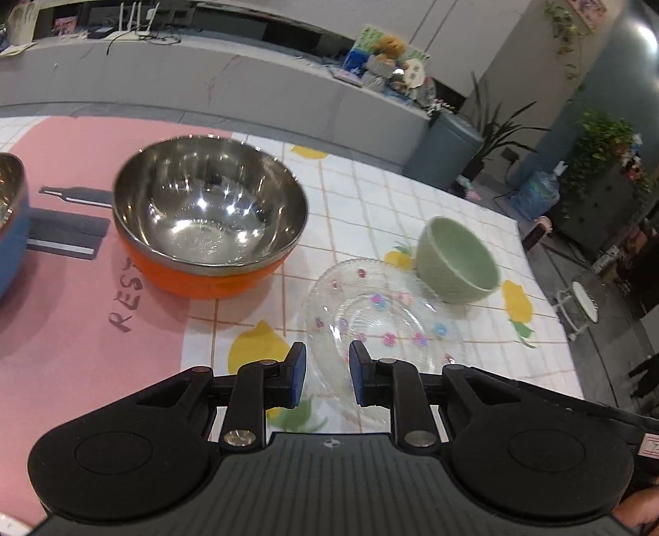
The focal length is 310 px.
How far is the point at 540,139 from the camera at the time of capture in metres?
1.758

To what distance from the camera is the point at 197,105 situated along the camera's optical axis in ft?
3.752

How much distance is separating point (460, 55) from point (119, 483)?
1.955 meters

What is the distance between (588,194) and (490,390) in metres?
2.857

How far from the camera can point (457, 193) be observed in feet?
5.140

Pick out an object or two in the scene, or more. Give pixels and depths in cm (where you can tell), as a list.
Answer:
- blue bowl (10, 223)
- pink mat (74, 313): 15.8 cm
- clear glass plate (371, 318)
- orange steel-lined bowl (210, 215): 21.6 cm
- grey counter (247, 78): 110.1 cm

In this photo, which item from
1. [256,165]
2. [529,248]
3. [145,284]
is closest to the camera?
[145,284]

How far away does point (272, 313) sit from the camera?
0.756 ft

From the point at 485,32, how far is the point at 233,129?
1.497 meters

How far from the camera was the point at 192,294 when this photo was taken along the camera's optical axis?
0.177 m

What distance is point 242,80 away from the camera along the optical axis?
3.613 ft

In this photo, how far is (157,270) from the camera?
15.1 cm

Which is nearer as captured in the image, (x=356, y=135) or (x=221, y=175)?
(x=221, y=175)

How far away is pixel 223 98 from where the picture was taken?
114.8cm

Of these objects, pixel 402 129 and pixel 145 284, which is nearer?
pixel 145 284

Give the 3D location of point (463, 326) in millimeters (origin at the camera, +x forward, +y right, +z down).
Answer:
(312, 147, 56)

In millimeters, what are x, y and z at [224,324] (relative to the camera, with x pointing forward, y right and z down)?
(208, -75, 35)

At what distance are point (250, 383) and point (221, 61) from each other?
138.5 centimetres
